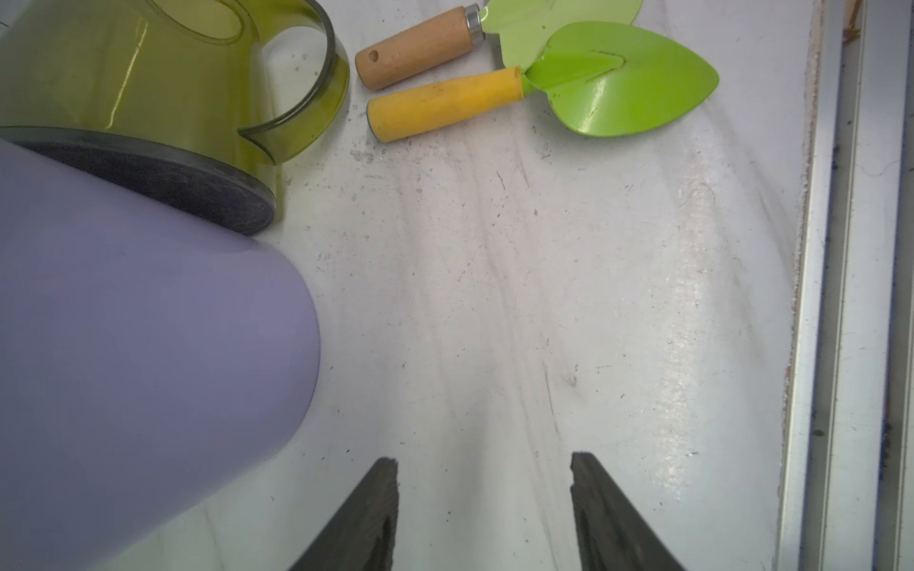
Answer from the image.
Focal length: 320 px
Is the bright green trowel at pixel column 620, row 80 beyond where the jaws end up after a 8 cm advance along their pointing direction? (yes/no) yes
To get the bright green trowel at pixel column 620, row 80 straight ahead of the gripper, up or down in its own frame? up
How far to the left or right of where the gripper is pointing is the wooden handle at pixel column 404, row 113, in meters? 0.040 m left
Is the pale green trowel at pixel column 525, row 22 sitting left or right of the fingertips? right
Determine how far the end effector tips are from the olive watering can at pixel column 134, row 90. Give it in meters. roughly 0.215 m
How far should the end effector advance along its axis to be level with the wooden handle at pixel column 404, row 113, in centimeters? roughly 15.5 cm
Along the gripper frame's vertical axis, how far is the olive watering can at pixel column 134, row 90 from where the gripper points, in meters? 0.097 m up
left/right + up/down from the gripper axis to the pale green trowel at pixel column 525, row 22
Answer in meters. 0.033 m right, then 0.135 m up
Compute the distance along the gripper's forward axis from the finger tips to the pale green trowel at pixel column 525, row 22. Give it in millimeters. roughly 179 mm
